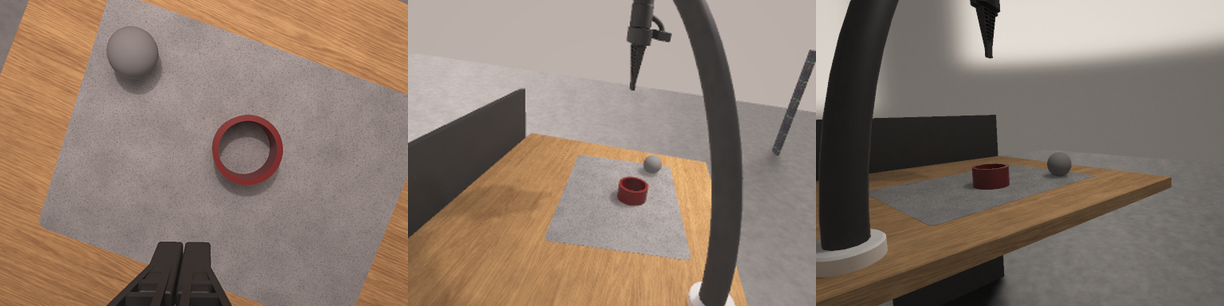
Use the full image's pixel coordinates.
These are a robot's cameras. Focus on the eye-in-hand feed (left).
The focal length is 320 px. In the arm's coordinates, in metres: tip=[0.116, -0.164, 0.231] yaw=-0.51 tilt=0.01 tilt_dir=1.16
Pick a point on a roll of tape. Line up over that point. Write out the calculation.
Roll of tape: pixel (269, 162)
Spot straight below the gripper: (201, 165)
Error right in the picture ≈ 0.093 m
Error up in the picture ≈ 0.007 m
Picture right, in the arm's axes = (cos(yaw), sin(yaw)) = (cos(-0.51), sin(-0.51)) = (0.873, -0.488)
Picture up, in the arm's axes = (-sin(yaw), cos(yaw)) = (0.488, 0.873)
Move = error right · picture right + error up · picture up = 0.093 · (0.873, -0.488) + 0.007 · (0.488, 0.873) = (0.085, -0.039) m
New position = tip + move = (0.116, -0.164) + (0.085, -0.039) = (0.201, -0.203) m
Distance to move = √(0.085² + (-0.039)²) = 0.094 m
Lined up before the move (within 0.02 m)? 0.094 ≥ 0.02, so no
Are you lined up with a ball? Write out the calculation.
Ball: pixel (132, 52)
Spot straight below the gripper: (201, 165)
Error right in the picture ≈ -0.084 m
Error up in the picture ≈ 0.146 m
Picture right, in the arm's axes = (cos(yaw), sin(yaw)) = (cos(-0.51), sin(-0.51)) = (0.873, -0.488)
Picture up, in the arm's axes = (-sin(yaw), cos(yaw)) = (0.488, 0.873)
Move = error right · picture right + error up · picture up = -0.084 · (0.873, -0.488) + 0.146 · (0.488, 0.873) = (-0.002, 0.168) m
New position = tip + move = (0.116, -0.164) + (-0.002, 0.168) = (0.114, 0.004) m
Distance to move = √((-0.002)² + 0.168²) = 0.168 m
Lined up (within 0.02 m)? 0.168 ≥ 0.02, so no
